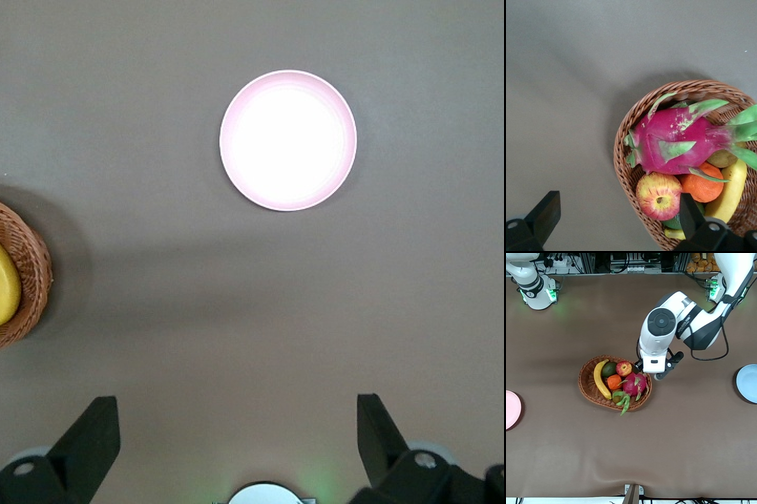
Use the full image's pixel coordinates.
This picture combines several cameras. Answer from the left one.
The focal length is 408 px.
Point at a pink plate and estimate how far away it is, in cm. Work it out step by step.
Location: (288, 139)
Opposite edges: (288, 69), (288, 211)
Apparent size = 211 − 69 = 142 px
Real size ≈ 19.9 cm
Distance = focal length × real size / apparent size = 408 × 19.9 / 142 = 57.2 cm
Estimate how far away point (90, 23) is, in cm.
58.1
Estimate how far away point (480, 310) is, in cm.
64.5
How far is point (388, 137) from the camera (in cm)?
59.9
